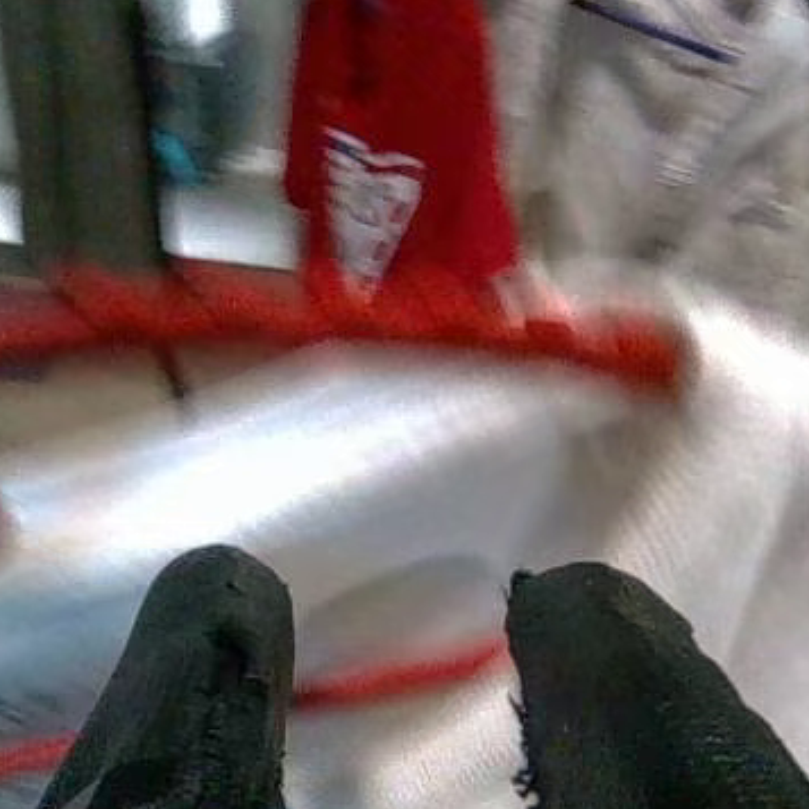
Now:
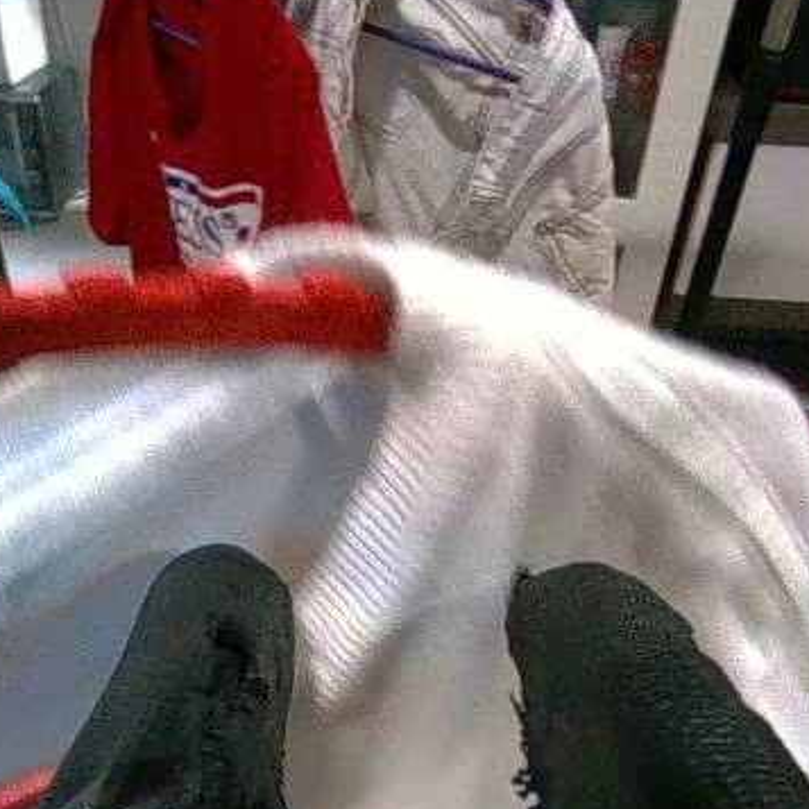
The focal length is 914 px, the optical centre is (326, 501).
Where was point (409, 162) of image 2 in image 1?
[602, 142]
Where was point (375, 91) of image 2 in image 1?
[575, 68]
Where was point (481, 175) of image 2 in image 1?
[679, 159]
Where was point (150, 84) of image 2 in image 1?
[347, 50]
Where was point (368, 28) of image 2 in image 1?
[578, 2]
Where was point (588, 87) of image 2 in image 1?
out of view
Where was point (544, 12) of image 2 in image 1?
out of view
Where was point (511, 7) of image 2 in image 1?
out of view
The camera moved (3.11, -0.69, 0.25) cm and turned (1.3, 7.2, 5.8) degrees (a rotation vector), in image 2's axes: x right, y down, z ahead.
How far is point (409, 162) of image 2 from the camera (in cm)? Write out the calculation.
Match in image 1: (602, 142)
Lens distortion: small
With the camera's turn undone = (602, 142) rotated by (-1.3, -7.2, -5.8) degrees = (444, 156)
Disparity in x = 444 - 409 = 35 px
Pixels from centre = 444 - 326 = 118 px
Depth = (focal length * move right - pixels from centre * move ahead) / disparity = (914 * 3.11 - 118 * 0.25) / 35 = (2842.54 - 29.5) / 35 = 2813.04 / 35 = 80.4 cm
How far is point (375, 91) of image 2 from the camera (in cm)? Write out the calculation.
Match in image 1: (575, 68)
Lens distortion: small
With the camera's turn undone = (575, 68) rotated by (-1.3, -7.2, -5.8) degrees = (411, 86)
Disparity in x = 411 - 375 = 36 px
Pixels from centre = 411 - 326 = 85 px
Depth = (focal length * move right - pixels from centre * move ahead) / disparity = (914 * 3.11 - 85 * 0.25) / 36 = (2842.54 - 21.25) / 36 = 2821.29 / 36 = 78.4 cm
